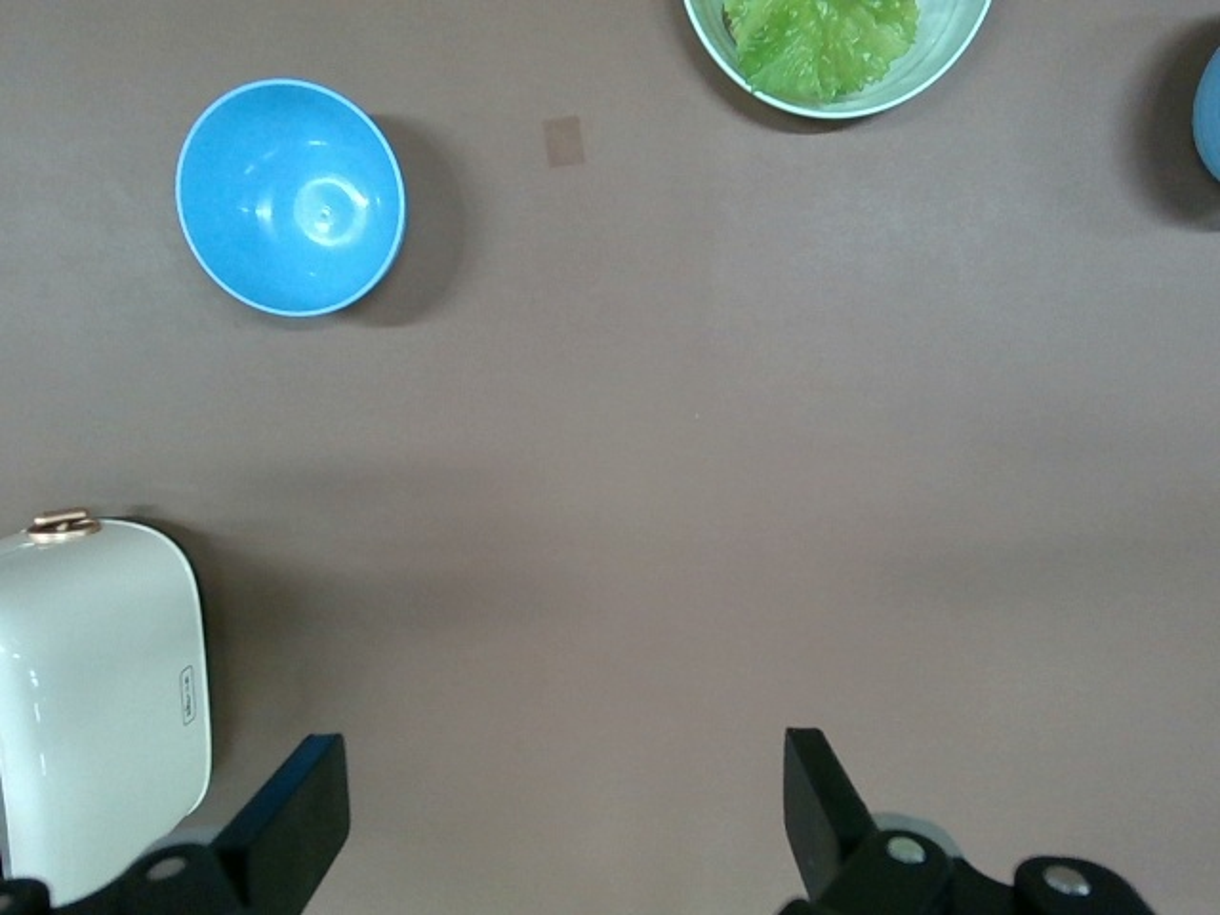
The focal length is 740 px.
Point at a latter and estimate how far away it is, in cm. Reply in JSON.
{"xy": [292, 197], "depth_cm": 48.1}
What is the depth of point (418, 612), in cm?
53.6
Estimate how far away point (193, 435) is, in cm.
51.2
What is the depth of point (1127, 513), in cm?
52.7
